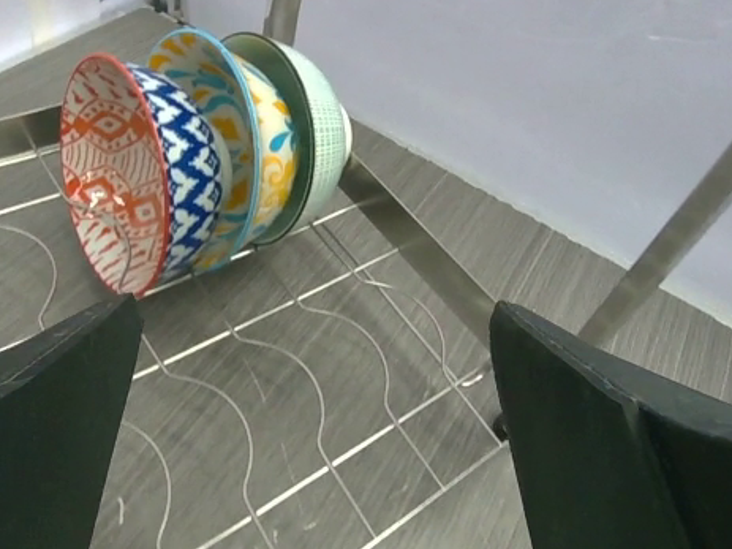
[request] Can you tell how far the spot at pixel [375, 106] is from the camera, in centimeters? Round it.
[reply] I'd say 57 cm.
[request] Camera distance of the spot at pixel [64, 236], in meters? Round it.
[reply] Roughly 0.37 m from the viewpoint.
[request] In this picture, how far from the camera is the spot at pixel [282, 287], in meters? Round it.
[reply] The camera is 0.38 m from the spot at pixel [282, 287].
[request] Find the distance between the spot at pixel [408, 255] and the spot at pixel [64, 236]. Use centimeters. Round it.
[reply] That's roughly 21 cm.
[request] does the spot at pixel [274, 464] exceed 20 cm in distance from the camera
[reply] yes
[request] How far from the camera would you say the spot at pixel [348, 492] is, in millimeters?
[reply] About 314 mm.
